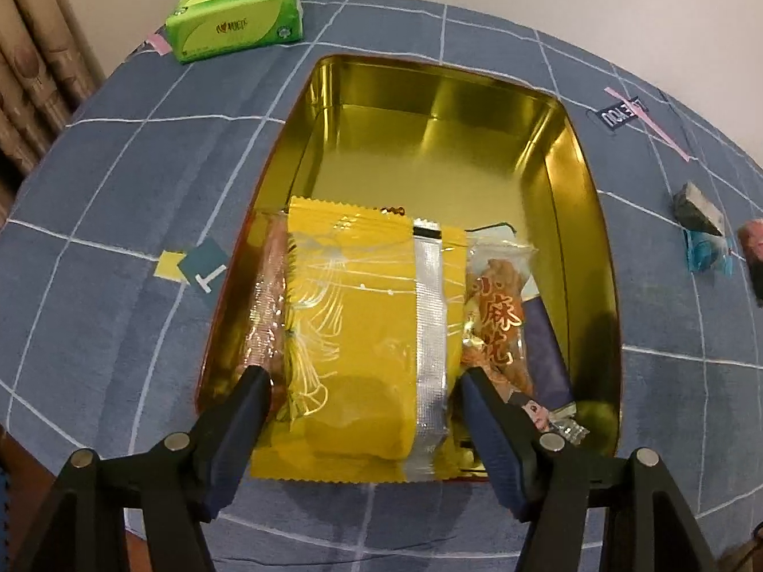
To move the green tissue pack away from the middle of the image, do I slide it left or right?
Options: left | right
left
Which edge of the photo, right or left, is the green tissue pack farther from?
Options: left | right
right
